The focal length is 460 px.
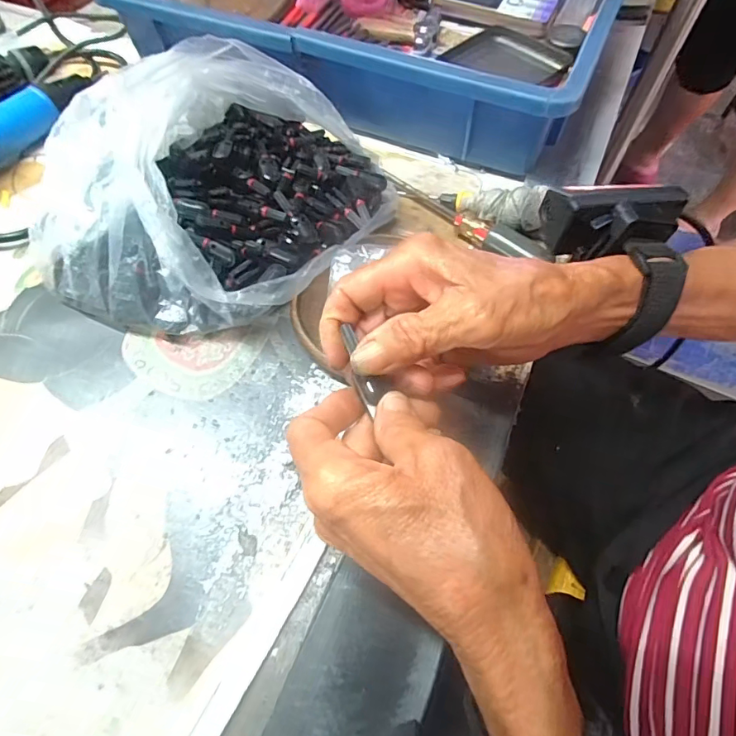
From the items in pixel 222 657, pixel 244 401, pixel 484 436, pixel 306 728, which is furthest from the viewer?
pixel 244 401

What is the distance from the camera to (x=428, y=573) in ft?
0.48

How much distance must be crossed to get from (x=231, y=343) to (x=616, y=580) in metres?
0.31

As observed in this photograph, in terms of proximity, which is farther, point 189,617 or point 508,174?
point 508,174

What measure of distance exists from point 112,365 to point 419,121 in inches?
11.74

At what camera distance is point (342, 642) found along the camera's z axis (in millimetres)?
216

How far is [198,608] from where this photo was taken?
0.23m

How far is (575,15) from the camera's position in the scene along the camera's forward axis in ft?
1.43

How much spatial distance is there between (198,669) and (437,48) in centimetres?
54.6

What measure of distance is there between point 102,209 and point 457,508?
276 millimetres

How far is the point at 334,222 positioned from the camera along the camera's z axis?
1.104ft

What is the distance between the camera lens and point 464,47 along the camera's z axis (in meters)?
0.46

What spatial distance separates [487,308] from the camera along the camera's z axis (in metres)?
0.19

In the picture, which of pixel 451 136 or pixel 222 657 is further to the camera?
pixel 451 136

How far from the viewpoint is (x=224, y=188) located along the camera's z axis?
12.92 inches

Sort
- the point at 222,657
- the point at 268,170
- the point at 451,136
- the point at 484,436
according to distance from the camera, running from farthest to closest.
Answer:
the point at 451,136
the point at 268,170
the point at 484,436
the point at 222,657

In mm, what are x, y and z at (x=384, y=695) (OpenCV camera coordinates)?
(7, 144, 204)

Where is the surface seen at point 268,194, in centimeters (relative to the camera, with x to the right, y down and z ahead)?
(-7.1, -12.3, 32.9)

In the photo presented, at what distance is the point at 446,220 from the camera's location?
362 mm

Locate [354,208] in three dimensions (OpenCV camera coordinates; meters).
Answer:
(-0.010, -0.118, 0.343)

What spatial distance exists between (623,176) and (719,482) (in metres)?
1.28

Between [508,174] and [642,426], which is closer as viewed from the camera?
[642,426]

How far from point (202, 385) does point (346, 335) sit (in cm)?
12.3
